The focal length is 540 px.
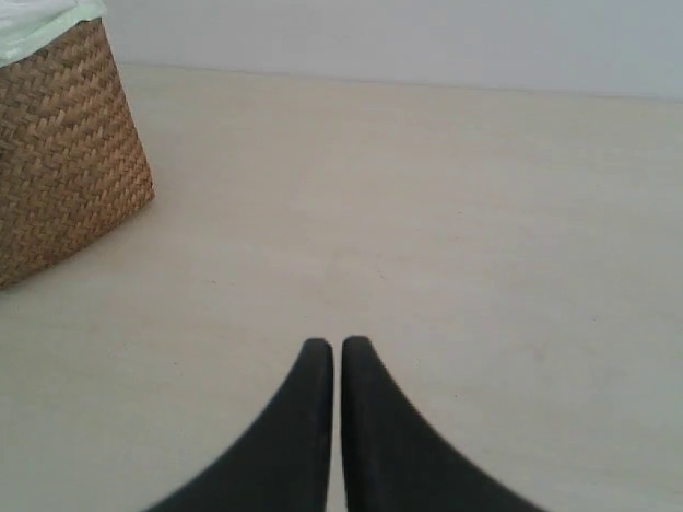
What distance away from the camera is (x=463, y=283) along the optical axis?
38.5 cm

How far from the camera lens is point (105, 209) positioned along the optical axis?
43.0cm

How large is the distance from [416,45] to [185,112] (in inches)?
11.34

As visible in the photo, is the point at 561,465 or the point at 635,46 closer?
the point at 561,465

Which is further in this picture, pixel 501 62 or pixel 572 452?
pixel 501 62

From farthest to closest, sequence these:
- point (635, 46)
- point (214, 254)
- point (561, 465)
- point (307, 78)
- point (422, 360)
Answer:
point (307, 78) → point (635, 46) → point (214, 254) → point (422, 360) → point (561, 465)

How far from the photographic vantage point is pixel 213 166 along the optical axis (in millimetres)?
533

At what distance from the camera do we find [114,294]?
1.300 ft

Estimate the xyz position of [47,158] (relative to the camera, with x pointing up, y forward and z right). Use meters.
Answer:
(0.067, 0.370, -0.202)

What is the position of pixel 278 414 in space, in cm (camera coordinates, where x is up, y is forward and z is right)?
(-2.5, 8.6, -1.0)

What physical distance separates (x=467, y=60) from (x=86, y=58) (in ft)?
1.383

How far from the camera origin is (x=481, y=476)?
0.228ft

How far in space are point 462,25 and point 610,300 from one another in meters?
0.378

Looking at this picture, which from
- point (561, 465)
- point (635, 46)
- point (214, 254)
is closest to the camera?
point (561, 465)

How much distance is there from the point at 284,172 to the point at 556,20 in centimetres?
33.6

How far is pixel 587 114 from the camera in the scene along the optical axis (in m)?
0.575

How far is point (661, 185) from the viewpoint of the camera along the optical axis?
464 millimetres

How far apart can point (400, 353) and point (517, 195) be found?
20.4 centimetres

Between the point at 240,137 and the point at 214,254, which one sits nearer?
the point at 214,254

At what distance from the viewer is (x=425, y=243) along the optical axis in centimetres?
42.3

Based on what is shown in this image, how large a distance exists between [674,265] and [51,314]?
0.442 meters

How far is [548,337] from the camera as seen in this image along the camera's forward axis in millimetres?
344

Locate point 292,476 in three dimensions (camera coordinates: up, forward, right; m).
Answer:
(-0.027, 0.068, -0.006)
